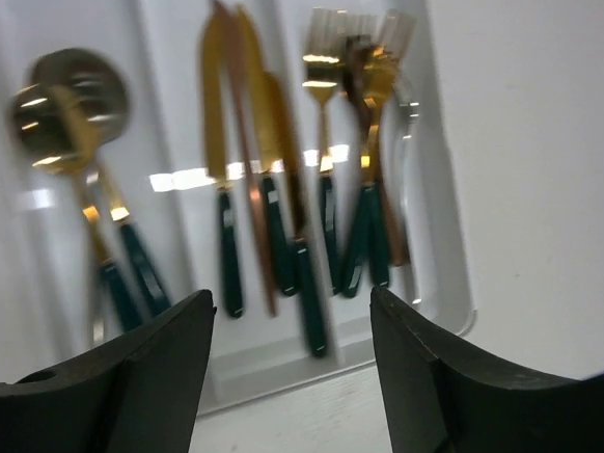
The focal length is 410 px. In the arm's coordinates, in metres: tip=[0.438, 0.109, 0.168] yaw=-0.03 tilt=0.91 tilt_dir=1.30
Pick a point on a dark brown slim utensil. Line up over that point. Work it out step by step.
Dark brown slim utensil: at (231, 33)
Going straight down, the gripper lands at: (243, 273)
Offset right in the image ≈ -0.006 m
Offset up in the image ≈ 0.154 m
Image right, in the arm's axes = (cos(yaw), sin(yaw)) = (cos(-0.03), sin(-0.03)) = (1.000, -0.030)
Image up, in the arm's axes = (-sin(yaw), cos(yaw)) = (0.030, 1.000)
Move = offset right · image right + offset up · image up = -0.006 · (1.000, -0.030) + 0.154 · (0.030, 1.000) = (-0.001, 0.154) m
Goal = tip + move = (0.438, 0.109) + (-0.001, 0.154) = (0.437, 0.263) m
Length of the move = √((-0.001)² + 0.154²) = 0.154 m
Lined up already (within 0.02 m)? 0.154 ≥ 0.02, so no
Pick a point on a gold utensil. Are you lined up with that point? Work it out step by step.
Gold utensil: at (309, 295)
Going straight down, the gripper lands at: (243, 273)
Offset right in the image ≈ 0.045 m
Offset up in the image ≈ -0.017 m
Image right, in the arm's axes = (cos(yaw), sin(yaw)) = (cos(-0.03), sin(-0.03)) = (1.000, -0.030)
Image up, in the arm's axes = (-sin(yaw), cos(yaw)) = (0.030, 1.000)
Move = offset right · image right + offset up · image up = 0.045 · (1.000, -0.030) + (-0.017) · (0.030, 1.000) = (0.044, -0.018) m
Goal = tip + move = (0.438, 0.109) + (0.044, -0.018) = (0.482, 0.091) m
Length of the move = √(0.044² + (-0.018)²) = 0.048 m
Lined up (within 0.02 m)? 0.048 ≥ 0.02, so no
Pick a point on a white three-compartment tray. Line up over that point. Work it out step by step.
White three-compartment tray: at (145, 30)
Going straight down, the gripper lands at: (243, 273)
Offset right in the image ≈ -0.058 m
Offset up in the image ≈ 0.150 m
Image right, in the arm's axes = (cos(yaw), sin(yaw)) = (cos(-0.03), sin(-0.03)) = (1.000, -0.030)
Image up, in the arm's axes = (-sin(yaw), cos(yaw)) = (0.030, 1.000)
Move = offset right · image right + offset up · image up = -0.058 · (1.000, -0.030) + 0.150 · (0.030, 1.000) = (-0.054, 0.152) m
Goal = tip + move = (0.438, 0.109) + (-0.054, 0.152) = (0.384, 0.261) m
Length of the move = √((-0.054)² + 0.152²) = 0.161 m
Lined up already (within 0.02 m)? 0.161 ≥ 0.02, so no
